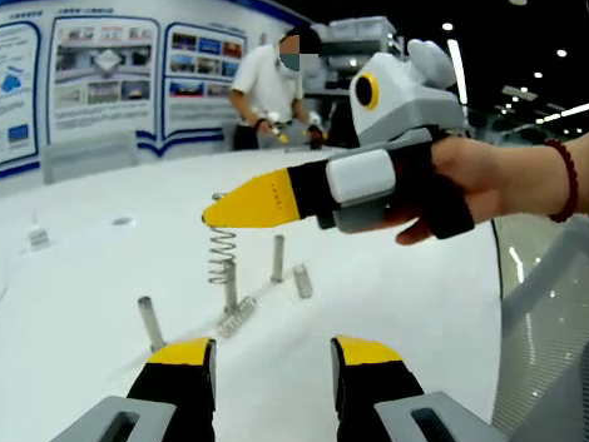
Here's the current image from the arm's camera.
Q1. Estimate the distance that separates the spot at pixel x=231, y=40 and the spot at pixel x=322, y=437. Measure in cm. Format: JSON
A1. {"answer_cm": 297}

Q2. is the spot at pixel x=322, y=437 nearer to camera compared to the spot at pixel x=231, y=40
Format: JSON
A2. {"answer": true}

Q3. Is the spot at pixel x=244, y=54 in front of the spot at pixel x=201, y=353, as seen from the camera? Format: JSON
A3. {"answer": false}

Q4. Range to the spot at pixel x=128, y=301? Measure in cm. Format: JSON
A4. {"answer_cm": 24}

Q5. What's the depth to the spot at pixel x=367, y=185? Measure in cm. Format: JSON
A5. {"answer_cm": 12}

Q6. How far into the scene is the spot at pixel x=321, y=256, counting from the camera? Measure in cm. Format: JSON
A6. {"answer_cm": 38}

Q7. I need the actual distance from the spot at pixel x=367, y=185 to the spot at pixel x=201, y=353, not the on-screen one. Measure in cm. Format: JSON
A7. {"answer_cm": 10}

